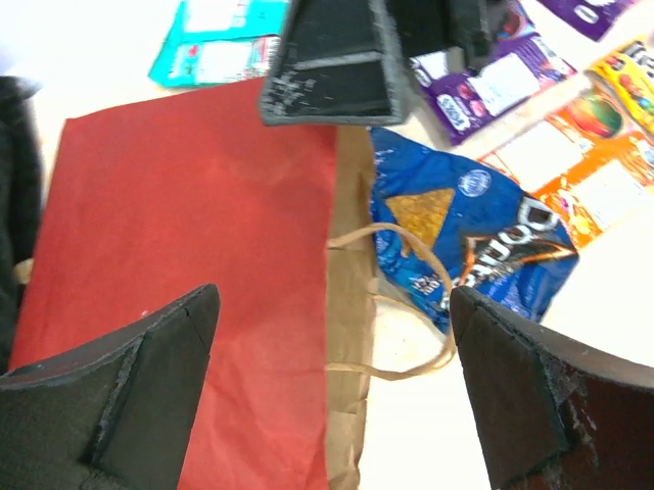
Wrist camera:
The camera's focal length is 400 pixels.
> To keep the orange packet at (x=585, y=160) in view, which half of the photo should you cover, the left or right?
Left.
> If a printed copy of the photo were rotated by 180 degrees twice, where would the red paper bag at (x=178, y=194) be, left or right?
Left.
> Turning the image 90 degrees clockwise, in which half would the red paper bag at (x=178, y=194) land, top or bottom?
Top.
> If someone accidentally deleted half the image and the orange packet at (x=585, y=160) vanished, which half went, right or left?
Right.
